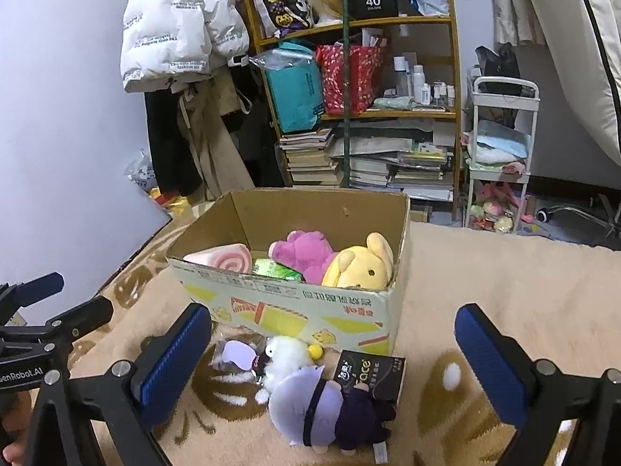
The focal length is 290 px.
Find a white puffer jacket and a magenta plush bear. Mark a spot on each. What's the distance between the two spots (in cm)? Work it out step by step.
White puffer jacket: pixel (184, 27), depth ~ 62.8 cm
Magenta plush bear: pixel (307, 252), depth ~ 33.4 cm
Gap across the image ~ 73.0 cm
Depth gap = 62.8 - 33.4 = 29.4 cm
Distance = sqrt(gap across the image**2 + depth gap**2) = sqrt(73.0**2 + 29.4**2) = 78.7 cm
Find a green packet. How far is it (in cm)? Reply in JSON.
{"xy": [268, 267], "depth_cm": 35.3}
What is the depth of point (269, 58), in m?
0.867
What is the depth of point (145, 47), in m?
0.593
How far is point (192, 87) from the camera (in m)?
0.900
